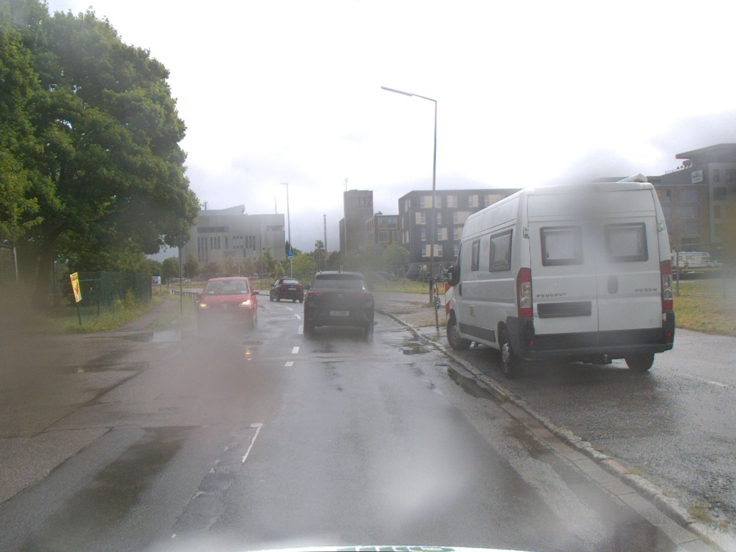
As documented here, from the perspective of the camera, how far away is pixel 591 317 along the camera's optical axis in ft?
31.3

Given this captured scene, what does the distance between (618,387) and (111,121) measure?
27889 millimetres

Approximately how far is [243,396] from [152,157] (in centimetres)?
2608

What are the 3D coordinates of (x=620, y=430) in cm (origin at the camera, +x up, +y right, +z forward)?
(-135, 231, 685)

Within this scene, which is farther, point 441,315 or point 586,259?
point 441,315

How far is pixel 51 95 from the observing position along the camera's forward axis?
102 feet

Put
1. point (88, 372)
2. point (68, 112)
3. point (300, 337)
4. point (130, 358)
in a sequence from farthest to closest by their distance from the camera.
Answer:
point (68, 112), point (300, 337), point (130, 358), point (88, 372)

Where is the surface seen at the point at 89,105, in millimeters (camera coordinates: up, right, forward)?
(8020, -13712, 36355)

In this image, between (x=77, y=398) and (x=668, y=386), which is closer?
(x=668, y=386)

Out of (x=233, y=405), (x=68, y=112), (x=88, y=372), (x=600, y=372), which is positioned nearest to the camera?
(x=233, y=405)

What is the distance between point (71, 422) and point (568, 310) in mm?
6100

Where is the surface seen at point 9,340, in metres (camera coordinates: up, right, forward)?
(-1.56, -9.10, 18.71)

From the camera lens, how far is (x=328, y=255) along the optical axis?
1772cm

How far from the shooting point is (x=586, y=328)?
9537mm

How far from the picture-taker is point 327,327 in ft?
58.1

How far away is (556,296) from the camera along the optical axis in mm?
9557

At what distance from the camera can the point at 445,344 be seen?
15230 millimetres

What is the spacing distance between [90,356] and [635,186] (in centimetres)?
1072

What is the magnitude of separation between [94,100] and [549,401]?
32999 millimetres

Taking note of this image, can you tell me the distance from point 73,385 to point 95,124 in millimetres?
22816

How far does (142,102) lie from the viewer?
33.1 meters

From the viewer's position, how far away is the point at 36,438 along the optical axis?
7.26m
